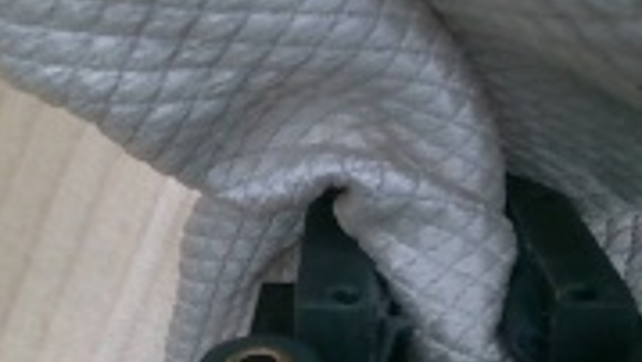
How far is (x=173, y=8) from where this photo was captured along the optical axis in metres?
0.074

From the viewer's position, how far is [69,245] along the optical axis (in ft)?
0.445

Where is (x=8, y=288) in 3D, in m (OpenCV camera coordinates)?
(-0.053, 0.018, 0.134)

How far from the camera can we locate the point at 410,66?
80 millimetres

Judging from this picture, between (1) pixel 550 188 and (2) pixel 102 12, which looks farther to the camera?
(1) pixel 550 188

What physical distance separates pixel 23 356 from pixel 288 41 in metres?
0.082

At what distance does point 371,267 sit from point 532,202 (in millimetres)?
23

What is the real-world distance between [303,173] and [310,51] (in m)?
0.014

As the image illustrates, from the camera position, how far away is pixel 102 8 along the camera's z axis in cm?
7.4

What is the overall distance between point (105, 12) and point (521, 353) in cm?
5.4

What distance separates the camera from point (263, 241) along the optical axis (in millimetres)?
98

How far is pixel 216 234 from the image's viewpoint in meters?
0.099

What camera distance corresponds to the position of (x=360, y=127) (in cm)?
8.4

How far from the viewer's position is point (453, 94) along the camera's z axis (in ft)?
0.267

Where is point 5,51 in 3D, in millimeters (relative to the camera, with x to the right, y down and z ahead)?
(-30, -12, 76)

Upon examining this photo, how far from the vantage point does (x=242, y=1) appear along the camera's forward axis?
0.245 ft

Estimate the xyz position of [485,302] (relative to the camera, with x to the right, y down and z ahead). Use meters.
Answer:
(0.018, 0.013, 0.082)

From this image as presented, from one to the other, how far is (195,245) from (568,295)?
0.049 m

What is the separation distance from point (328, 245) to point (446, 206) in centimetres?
1.4
